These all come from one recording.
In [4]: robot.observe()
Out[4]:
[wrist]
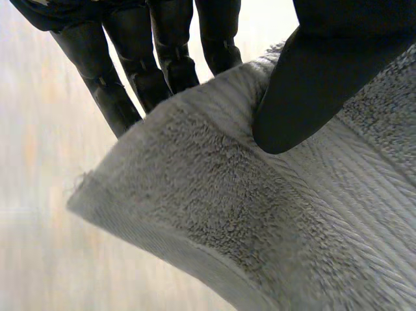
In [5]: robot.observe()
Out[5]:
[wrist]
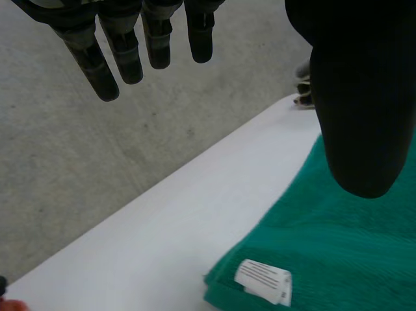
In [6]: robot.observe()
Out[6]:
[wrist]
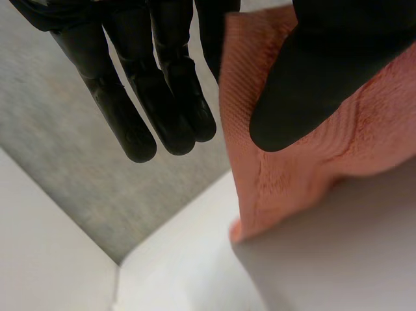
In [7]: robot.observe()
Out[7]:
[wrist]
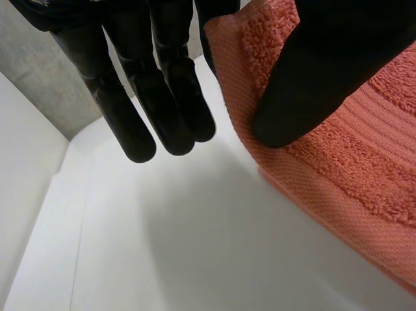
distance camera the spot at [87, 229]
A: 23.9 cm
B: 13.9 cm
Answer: A
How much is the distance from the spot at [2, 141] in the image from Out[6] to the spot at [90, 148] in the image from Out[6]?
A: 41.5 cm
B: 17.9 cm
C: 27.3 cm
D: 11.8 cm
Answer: B
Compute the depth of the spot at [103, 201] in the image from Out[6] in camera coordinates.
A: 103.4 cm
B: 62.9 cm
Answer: B
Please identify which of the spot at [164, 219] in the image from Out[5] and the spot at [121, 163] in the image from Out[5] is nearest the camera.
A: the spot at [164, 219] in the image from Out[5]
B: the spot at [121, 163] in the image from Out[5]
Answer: A
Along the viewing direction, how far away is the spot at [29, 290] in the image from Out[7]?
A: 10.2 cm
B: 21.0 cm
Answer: B
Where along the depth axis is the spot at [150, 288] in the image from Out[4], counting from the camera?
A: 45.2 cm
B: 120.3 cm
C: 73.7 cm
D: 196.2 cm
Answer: A
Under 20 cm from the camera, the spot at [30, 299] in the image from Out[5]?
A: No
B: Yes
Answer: A
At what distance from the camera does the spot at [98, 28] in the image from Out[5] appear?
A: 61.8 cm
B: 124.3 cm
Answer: A
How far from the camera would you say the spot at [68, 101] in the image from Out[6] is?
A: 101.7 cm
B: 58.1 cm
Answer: B
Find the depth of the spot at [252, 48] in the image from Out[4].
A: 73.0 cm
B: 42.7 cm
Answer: A
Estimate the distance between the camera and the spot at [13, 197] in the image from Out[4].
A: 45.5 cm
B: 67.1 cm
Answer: A
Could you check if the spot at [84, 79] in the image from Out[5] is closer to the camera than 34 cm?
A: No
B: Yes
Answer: A
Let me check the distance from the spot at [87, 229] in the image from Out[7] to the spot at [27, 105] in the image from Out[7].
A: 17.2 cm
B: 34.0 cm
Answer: B
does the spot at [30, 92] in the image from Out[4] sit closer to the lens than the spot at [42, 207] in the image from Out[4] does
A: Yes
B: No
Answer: B
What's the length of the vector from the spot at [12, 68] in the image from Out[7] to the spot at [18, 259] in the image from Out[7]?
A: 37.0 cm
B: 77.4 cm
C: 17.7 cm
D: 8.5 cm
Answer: A
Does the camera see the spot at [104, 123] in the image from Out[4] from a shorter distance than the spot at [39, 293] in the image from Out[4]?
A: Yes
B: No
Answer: B
